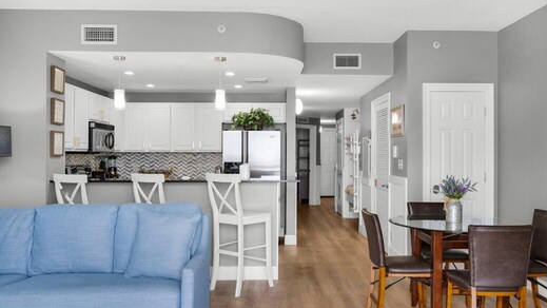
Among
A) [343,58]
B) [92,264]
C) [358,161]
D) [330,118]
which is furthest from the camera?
[330,118]

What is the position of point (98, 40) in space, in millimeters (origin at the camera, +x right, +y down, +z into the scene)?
(-1783, -1155, 4499)

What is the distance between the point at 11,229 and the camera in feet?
9.94

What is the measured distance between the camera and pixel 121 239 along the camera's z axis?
120 inches

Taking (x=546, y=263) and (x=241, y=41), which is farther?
(x=241, y=41)

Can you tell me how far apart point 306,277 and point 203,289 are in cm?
187

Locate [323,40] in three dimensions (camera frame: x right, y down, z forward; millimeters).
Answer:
(626, -1424, 5458)

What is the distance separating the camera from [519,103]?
4415mm

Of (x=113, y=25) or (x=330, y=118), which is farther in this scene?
(x=330, y=118)

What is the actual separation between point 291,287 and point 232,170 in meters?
2.87

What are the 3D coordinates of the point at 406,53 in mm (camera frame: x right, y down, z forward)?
(1532, -1158, 4963)

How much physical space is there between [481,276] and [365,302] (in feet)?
4.32

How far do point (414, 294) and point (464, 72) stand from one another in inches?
104

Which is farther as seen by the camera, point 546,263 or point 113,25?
point 113,25

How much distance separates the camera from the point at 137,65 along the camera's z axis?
16.8ft

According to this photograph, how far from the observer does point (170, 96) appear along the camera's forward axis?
23.9 feet

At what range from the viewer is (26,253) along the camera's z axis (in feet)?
9.85

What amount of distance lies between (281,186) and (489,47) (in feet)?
11.7

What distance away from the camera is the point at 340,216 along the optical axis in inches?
375

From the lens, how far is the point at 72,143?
5.46 meters

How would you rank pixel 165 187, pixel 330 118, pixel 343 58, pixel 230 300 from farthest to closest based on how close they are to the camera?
pixel 330 118 → pixel 343 58 → pixel 165 187 → pixel 230 300

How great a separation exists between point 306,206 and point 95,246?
8.89 meters

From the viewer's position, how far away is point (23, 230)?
304 centimetres
